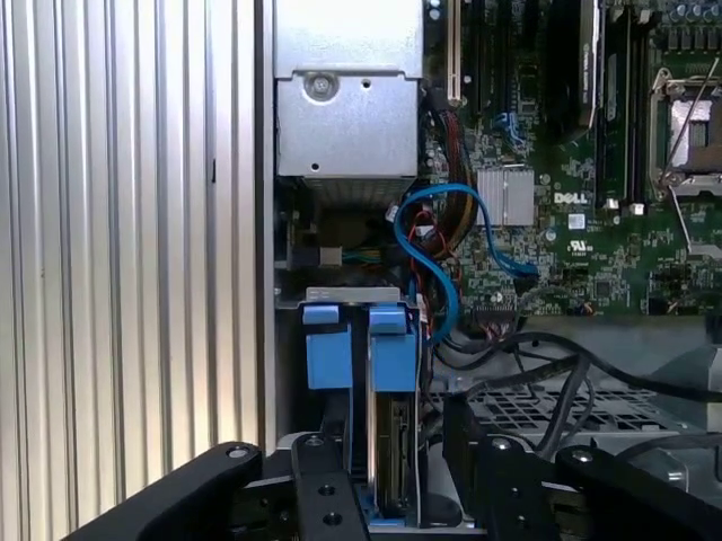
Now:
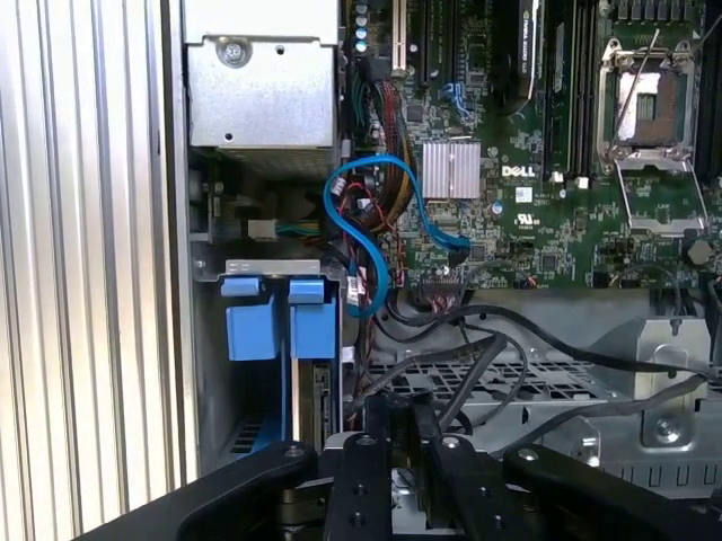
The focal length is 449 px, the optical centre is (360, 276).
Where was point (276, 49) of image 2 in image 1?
[363, 82]
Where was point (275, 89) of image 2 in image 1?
[361, 120]
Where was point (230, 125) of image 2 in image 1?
[317, 156]
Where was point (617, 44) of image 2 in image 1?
[667, 73]
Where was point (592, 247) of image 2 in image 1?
[647, 273]
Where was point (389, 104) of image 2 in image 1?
[453, 133]
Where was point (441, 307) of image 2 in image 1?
[496, 334]
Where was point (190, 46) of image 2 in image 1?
[279, 81]
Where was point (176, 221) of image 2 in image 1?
[263, 249]
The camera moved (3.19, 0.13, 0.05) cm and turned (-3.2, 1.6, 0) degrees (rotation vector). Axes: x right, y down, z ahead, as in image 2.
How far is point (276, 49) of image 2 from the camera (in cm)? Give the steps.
In image 1: (363, 82)
Lens distortion: small
With the camera's turn undone = (363, 82) rotated by (3.2, -1.6, 0) degrees = (350, 51)
Disparity in x = 350 − 276 = 74 px
Pixels from centre = 350 − 360 = -10 px
Depth = (focal length × move right − pixels from centre × move ahead) ÷ disparity = (449 × 3.19 − (-10) × 0.05) ÷ 74 = (1432.31 − (-0.5)) ÷ 74 = 1432.81 ÷ 74 = 19.4 cm
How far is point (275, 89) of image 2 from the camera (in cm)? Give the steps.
In image 1: (361, 120)
Lens distortion: small
With the camera's turn undone = (361, 120) rotated by (3.2, -1.6, 0) degrees = (348, 91)
Disparity in x = 348 − 275 = 73 px
Pixels from centre = 348 − 360 = -12 px
Depth = (focal length × move right − pixels from centre × move ahead) ÷ disparity = (449 × 3.19 − (-12) × 0.05) ÷ 73 = (1432.31 − (-0.6)) ÷ 73 = 1432.91 ÷ 73 = 19.6 cm
